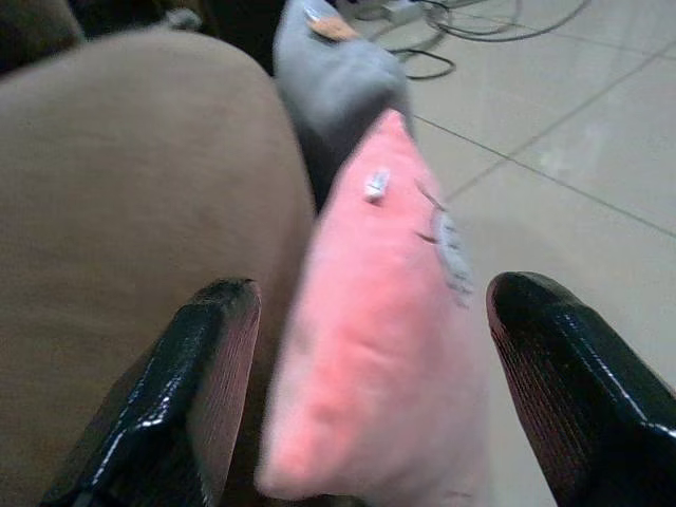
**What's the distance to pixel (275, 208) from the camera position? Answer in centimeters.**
~32.7 cm

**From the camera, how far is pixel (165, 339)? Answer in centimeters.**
~7.0 cm

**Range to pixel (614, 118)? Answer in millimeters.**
~895 mm

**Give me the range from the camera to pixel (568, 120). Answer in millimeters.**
~915 mm

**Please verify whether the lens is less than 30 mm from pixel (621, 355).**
no

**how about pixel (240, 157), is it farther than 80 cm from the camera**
no

